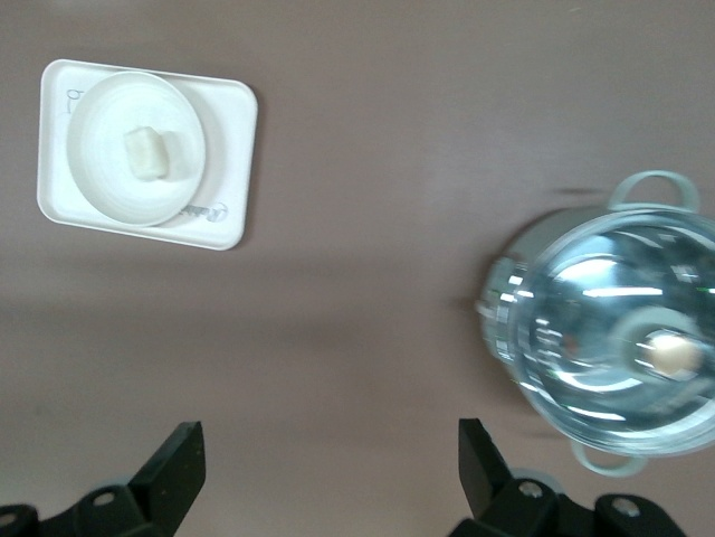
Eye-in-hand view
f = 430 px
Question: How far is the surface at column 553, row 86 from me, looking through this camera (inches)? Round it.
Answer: 20

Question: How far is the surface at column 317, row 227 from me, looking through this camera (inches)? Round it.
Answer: 22

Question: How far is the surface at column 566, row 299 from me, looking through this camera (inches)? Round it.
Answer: 20

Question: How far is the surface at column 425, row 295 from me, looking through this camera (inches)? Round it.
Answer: 22

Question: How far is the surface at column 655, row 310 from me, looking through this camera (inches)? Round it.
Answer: 15

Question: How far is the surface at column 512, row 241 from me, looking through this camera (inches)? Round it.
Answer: 21

